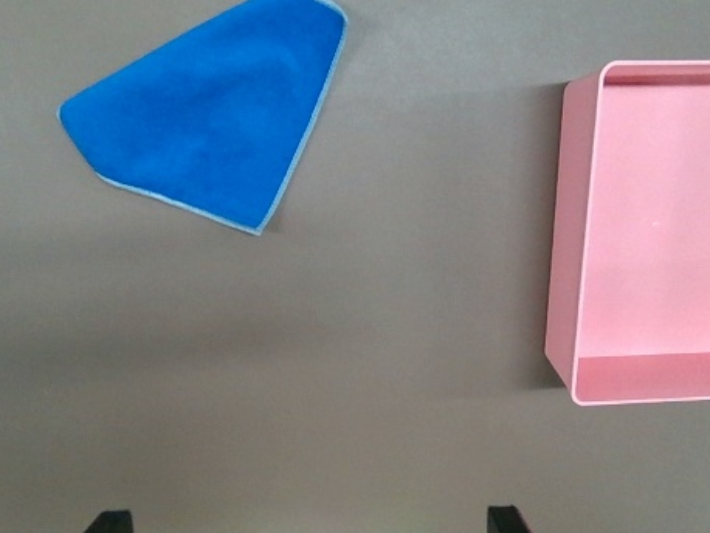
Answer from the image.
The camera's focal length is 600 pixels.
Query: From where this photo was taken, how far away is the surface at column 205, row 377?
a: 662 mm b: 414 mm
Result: a
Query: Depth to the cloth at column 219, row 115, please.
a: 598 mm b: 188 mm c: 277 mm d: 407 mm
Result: a
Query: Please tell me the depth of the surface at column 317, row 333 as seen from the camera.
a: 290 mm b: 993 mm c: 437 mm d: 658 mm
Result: d
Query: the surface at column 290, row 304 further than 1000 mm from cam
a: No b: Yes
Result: a
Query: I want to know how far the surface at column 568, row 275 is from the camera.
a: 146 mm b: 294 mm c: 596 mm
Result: c
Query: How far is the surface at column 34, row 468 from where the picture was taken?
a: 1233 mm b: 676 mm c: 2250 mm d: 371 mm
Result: b
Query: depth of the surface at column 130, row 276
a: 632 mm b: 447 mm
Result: a
